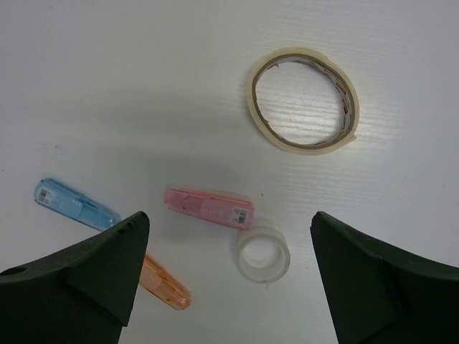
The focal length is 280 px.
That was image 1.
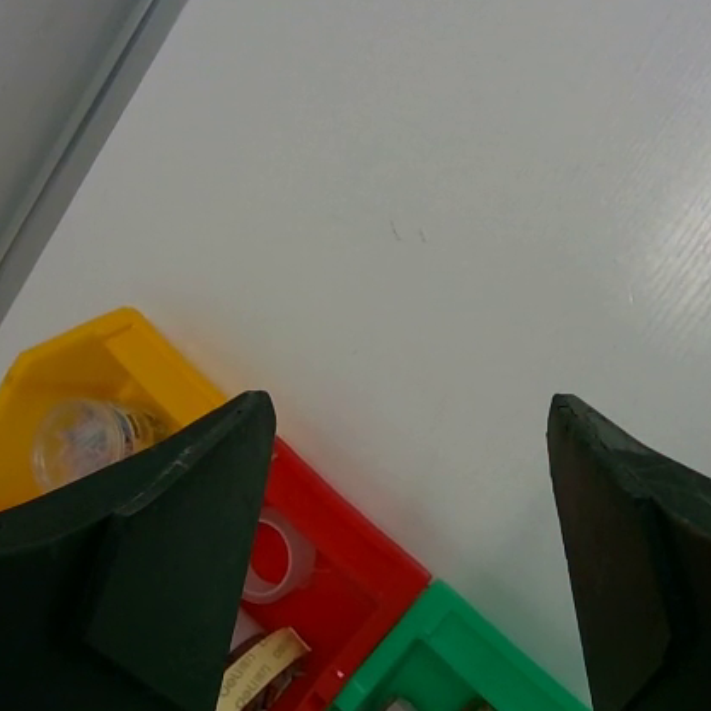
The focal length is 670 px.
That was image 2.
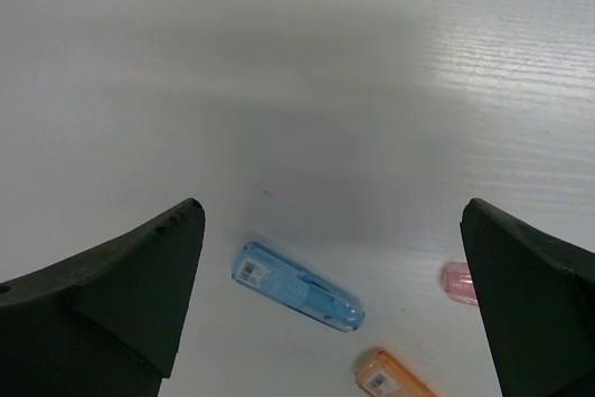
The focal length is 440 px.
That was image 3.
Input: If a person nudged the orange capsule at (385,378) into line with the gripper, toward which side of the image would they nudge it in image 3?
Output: left
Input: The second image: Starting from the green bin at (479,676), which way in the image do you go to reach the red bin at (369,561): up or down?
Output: up
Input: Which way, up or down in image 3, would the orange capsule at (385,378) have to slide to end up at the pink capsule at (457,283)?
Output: up
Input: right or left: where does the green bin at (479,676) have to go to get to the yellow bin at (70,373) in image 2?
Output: left
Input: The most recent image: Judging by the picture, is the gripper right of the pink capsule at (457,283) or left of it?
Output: left
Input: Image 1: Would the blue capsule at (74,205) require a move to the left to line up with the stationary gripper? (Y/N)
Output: N
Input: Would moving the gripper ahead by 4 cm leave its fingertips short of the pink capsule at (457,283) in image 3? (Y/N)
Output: N
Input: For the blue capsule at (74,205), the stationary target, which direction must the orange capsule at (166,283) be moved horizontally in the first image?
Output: left
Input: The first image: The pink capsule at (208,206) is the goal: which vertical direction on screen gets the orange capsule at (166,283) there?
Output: up
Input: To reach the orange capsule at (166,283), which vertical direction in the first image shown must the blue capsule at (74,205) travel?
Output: down
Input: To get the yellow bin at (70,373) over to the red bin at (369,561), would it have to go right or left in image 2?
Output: right
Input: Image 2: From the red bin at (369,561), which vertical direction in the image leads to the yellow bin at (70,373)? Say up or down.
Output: up
